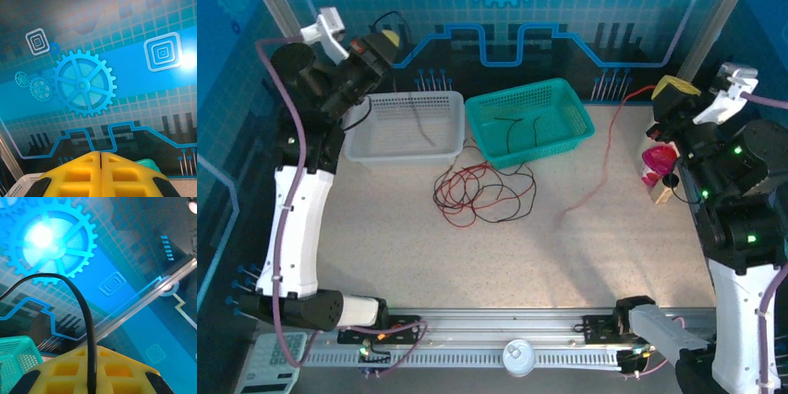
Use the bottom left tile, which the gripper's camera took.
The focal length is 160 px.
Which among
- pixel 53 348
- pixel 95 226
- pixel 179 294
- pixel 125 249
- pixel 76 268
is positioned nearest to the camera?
pixel 95 226

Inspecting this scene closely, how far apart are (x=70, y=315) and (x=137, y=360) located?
1.378 ft

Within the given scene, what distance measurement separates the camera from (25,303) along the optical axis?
584 millimetres

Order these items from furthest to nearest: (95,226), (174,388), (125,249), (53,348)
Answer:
(53,348) > (174,388) > (125,249) > (95,226)

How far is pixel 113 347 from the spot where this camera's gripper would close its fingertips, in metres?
0.884

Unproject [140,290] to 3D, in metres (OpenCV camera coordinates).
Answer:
(0.224, -0.028, 0.868)

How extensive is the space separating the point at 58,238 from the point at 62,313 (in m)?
0.360

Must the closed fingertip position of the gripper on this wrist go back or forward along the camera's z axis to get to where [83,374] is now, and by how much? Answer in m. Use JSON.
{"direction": "back", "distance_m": 0.032}

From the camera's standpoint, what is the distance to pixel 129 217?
1.733 feet

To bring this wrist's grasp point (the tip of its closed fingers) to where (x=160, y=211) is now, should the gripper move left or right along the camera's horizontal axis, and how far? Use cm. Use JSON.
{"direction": "right", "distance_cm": 21.8}

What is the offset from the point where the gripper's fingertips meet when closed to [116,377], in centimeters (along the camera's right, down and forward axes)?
(1.0, -0.3, -3.3)

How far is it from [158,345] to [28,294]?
2.166 feet

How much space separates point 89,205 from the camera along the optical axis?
1.448ft

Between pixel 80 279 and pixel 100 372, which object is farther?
pixel 80 279

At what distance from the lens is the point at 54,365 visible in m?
0.067

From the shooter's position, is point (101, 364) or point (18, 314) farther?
point (18, 314)

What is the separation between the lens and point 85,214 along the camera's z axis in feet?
1.491

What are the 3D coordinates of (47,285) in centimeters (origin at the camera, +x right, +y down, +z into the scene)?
(-18.6, -3.5, 57.6)

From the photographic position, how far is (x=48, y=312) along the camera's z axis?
2.218 feet

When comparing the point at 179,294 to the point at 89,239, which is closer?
the point at 89,239

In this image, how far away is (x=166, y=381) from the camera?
74.2cm

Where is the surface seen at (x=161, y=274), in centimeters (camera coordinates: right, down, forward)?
(32.7, -10.8, 84.8)

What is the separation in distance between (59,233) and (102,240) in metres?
0.153

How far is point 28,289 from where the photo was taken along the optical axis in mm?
550

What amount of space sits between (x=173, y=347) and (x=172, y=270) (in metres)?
0.390

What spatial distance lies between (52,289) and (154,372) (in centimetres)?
57.1

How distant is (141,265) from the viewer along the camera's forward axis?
725mm
